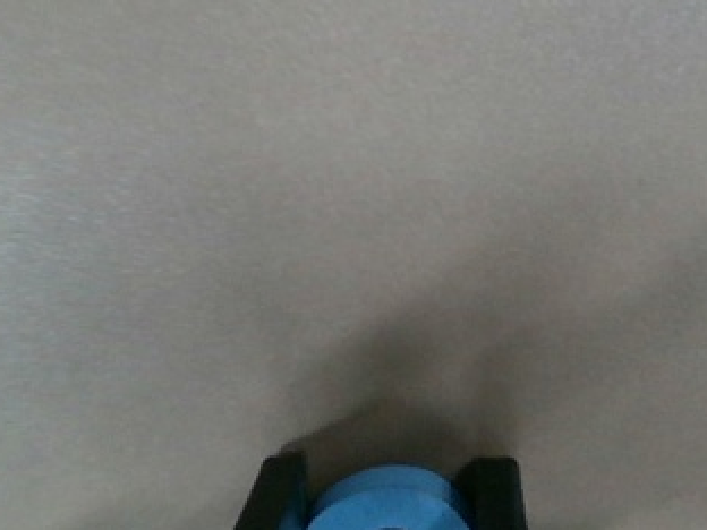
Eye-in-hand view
[INFO] depth to the point at [350, 10]: 14.6cm.
[INFO] depth to the point at [202, 254]: 15.9cm.
[INFO] lens-to-point at [268, 429] distance: 16.4cm.
[INFO] sensor-to-point at [19, 372] distance: 16.9cm.
[INFO] the point at [603, 352] observed depth: 15.2cm.
[INFO] point-to-point distance the point at [350, 10]–the point at [268, 429]: 7.6cm.
